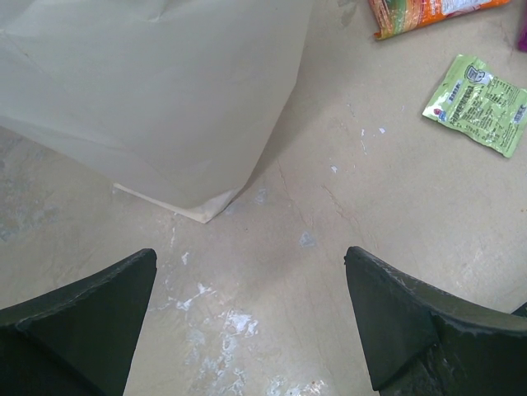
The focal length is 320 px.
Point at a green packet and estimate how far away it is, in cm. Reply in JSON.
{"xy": [474, 103], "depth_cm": 35.2}
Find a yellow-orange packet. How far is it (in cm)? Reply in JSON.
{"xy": [398, 16], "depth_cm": 36.6}
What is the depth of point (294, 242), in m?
0.348
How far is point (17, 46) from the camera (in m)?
0.127
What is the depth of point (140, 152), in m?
0.215
